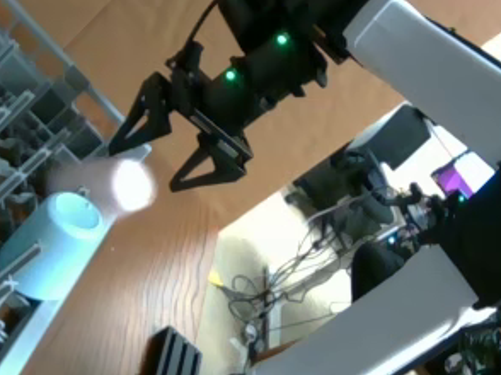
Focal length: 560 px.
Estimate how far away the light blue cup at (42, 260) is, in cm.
51.0
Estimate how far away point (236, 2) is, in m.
0.537
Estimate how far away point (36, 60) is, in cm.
66.2
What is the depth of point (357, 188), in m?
3.510
